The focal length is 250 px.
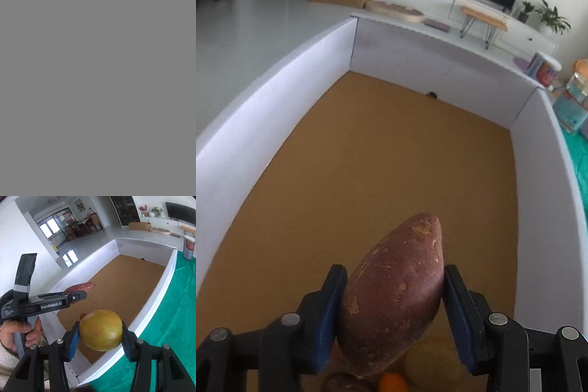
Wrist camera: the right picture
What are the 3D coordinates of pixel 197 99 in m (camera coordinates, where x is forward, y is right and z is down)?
(1.011, -1.084, -0.553)

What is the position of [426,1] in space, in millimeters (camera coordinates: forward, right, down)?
(2053, 355, -2070)

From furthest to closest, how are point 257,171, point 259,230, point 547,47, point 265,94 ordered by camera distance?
1. point 547,47
2. point 257,171
3. point 259,230
4. point 265,94

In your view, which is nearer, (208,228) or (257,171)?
(208,228)

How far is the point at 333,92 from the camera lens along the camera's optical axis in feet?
1.086

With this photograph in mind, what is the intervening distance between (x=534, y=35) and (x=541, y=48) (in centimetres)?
18.5

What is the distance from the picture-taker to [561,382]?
1.82 inches

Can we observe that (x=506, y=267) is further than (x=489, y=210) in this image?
No

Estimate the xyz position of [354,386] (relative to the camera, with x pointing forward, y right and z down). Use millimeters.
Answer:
(136, -26, 132)

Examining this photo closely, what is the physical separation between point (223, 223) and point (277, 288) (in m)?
0.077

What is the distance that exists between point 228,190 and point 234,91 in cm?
128.2

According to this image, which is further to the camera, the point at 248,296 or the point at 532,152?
the point at 532,152

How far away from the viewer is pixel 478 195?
0.938 ft

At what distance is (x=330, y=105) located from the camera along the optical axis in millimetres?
314

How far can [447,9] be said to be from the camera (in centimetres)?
206.4

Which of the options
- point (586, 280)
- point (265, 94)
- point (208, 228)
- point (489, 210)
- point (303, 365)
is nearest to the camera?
point (303, 365)

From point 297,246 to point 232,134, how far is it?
0.111 m

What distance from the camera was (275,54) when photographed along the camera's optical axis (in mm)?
1340

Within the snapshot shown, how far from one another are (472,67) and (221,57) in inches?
70.47

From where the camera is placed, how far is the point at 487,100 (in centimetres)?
35.1

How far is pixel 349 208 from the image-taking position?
0.240 metres

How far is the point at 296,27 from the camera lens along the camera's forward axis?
1614 millimetres

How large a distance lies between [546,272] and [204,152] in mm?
291
